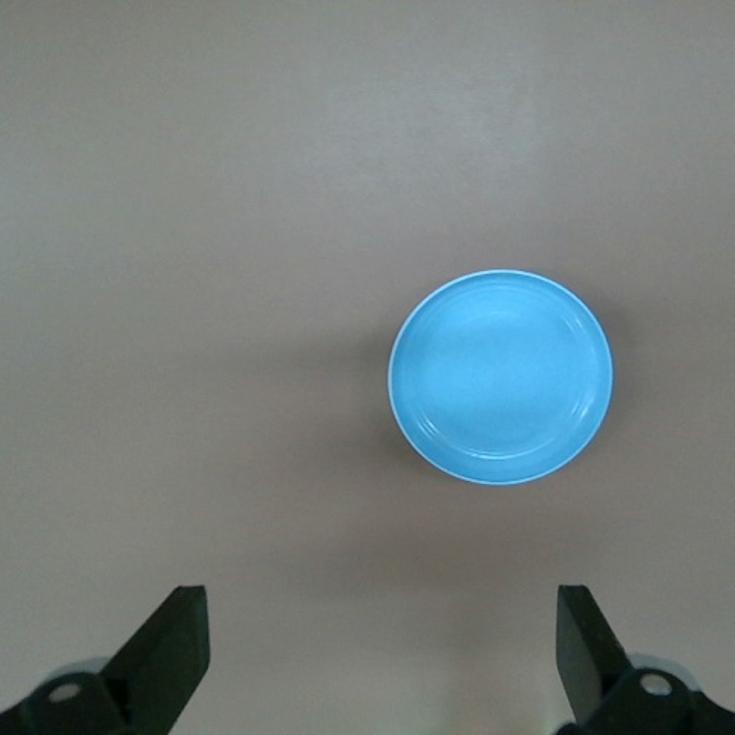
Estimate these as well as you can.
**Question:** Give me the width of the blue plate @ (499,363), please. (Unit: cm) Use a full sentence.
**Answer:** From the image, the width of the blue plate @ (499,363) is estimated at 20 cm.

